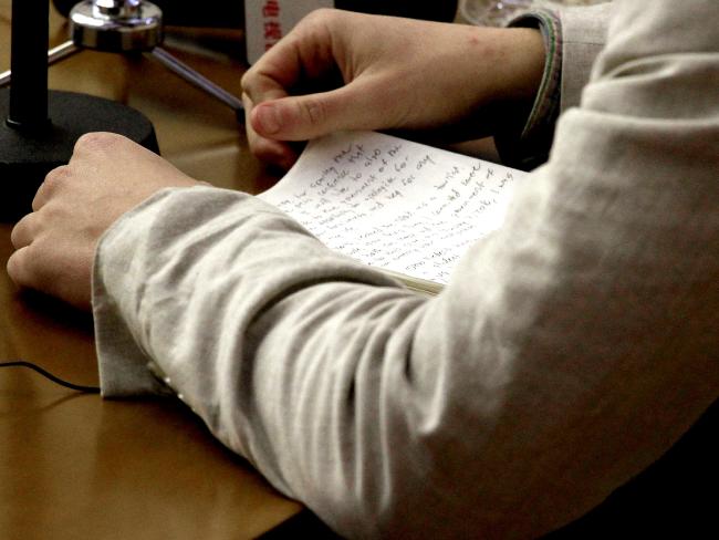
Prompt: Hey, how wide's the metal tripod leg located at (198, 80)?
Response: 0.8 centimetres

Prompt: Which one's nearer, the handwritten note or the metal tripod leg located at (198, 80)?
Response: The handwritten note

